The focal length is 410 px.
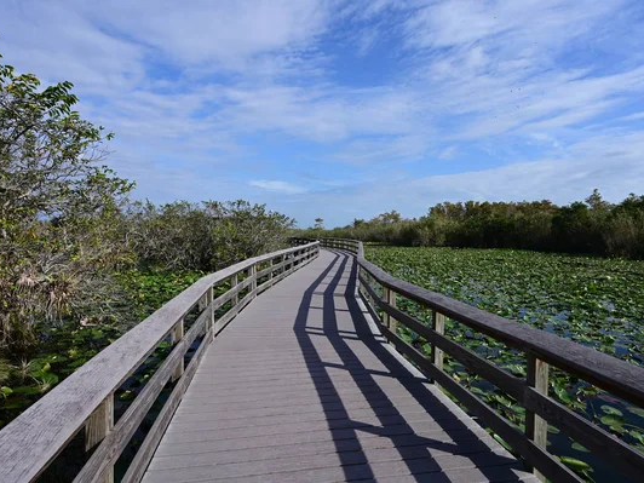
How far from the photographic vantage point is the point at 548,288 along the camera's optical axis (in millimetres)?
10126

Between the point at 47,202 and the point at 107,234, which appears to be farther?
the point at 107,234

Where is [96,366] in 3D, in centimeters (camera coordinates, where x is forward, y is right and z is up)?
(186, -101, -56)

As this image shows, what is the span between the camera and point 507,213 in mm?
39834

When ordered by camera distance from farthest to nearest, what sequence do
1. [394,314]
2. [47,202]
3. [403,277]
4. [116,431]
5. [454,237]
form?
[454,237], [403,277], [47,202], [394,314], [116,431]

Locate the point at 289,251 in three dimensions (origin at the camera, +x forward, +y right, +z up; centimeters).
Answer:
(1089, -84, -26)

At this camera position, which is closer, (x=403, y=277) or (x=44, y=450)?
(x=44, y=450)

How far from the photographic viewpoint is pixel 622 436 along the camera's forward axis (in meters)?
3.39

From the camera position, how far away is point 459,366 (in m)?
4.90

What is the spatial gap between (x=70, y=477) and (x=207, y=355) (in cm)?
173

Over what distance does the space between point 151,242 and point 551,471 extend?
12584 mm

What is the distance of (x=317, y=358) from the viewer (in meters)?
4.38

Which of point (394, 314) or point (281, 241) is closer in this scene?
point (394, 314)

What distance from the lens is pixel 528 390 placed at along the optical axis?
6.99 feet

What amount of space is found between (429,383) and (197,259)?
11642mm

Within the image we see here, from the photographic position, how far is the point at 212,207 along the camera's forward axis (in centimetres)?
1429

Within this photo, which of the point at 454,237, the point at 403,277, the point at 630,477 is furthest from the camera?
the point at 454,237

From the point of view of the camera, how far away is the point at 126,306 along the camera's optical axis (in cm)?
786

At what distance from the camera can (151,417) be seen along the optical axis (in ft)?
12.3

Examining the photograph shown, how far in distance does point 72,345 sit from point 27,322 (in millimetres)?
628

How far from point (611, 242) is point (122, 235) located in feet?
71.1

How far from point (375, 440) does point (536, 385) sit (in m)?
1.04

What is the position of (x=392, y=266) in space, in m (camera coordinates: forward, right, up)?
(14.58, 2.52, -0.91)
